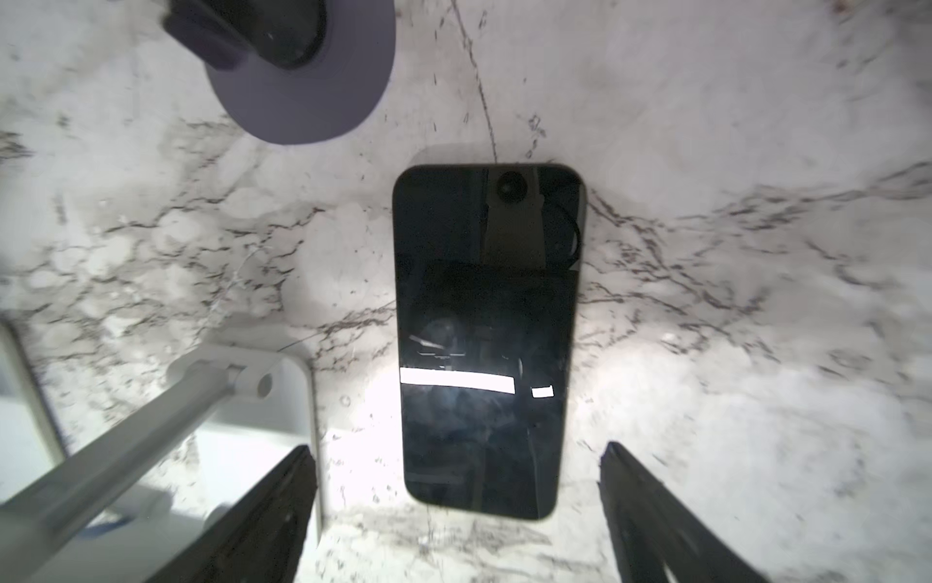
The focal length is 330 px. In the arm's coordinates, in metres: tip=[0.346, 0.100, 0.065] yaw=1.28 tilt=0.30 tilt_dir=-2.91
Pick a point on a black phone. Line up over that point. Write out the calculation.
Black phone: at (487, 223)
Going straight down, the gripper lands at: (465, 385)
Error right in the picture ≈ 0.008 m
Error up in the picture ≈ 0.063 m
Picture right, in the arm's axes = (cos(yaw), sin(yaw)) = (cos(1.28), sin(1.28)) = (0.287, 0.958)
Picture up, in the arm's axes = (-sin(yaw), cos(yaw)) = (-0.958, 0.287)
Move = error right × picture right + error up × picture up = 0.008 × (0.287, 0.958) + 0.063 × (-0.958, 0.287) = (-0.058, 0.026) m
New position = tip + move = (0.346, 0.100) + (-0.058, 0.026) = (0.288, 0.126) m
Distance to move = √((-0.058)² + 0.026²) = 0.064 m
Lined up before moving (within 0.02 m)? 0.064 ≥ 0.02, so no
